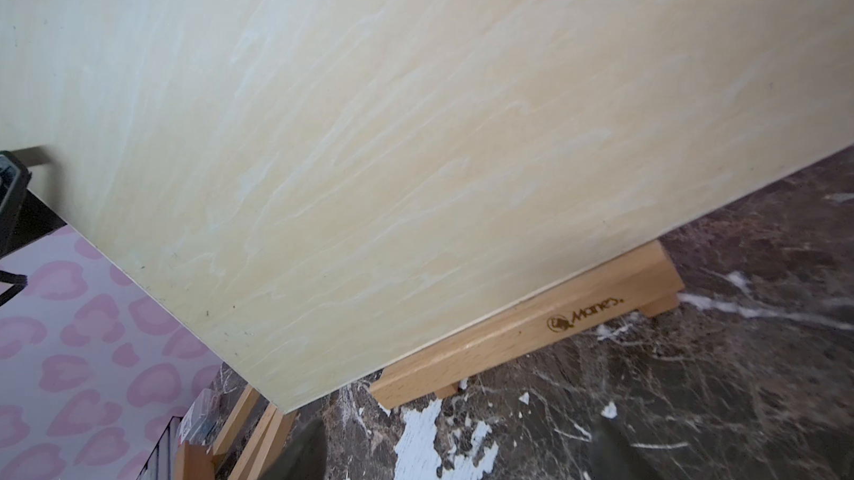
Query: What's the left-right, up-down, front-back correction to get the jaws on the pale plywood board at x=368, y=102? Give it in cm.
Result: left: 4 cm, then up: 5 cm, then forward: 9 cm
